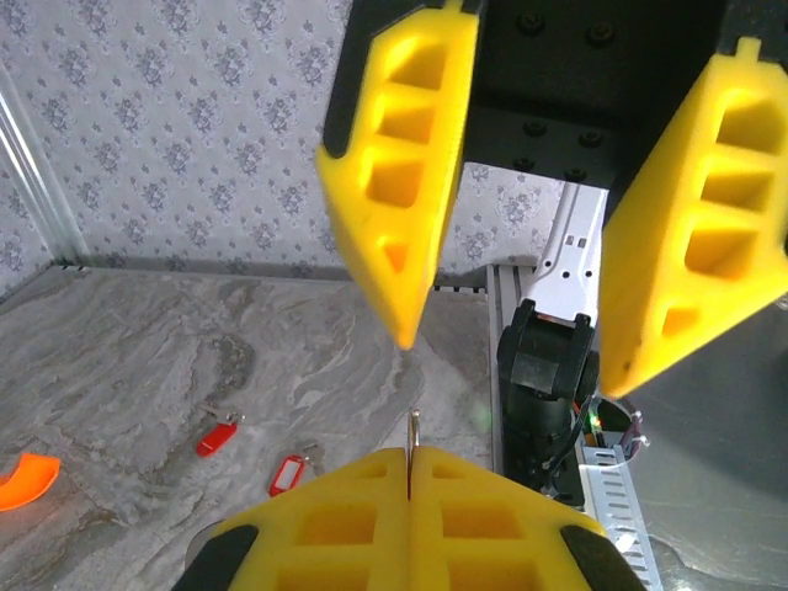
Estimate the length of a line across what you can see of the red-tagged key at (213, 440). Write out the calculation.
Physical size ≈ 4.2 cm
Edges: (199, 455), (230, 424)
Size in pixels = √((230 − 199)² + (455 − 424)²) = 44 px
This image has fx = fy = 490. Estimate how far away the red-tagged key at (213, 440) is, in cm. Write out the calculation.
Depth = focal length × physical size ÷ size in pixels = 490 × 4.2 ÷ 44 = 46.8 cm
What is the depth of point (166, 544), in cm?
41.1
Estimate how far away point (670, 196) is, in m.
0.08
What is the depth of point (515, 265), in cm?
76.7
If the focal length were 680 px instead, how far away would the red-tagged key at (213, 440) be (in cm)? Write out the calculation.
Depth = focal length × physical size ÷ size in pixels = 680 × 4.2 ÷ 44 = 64.9 cm
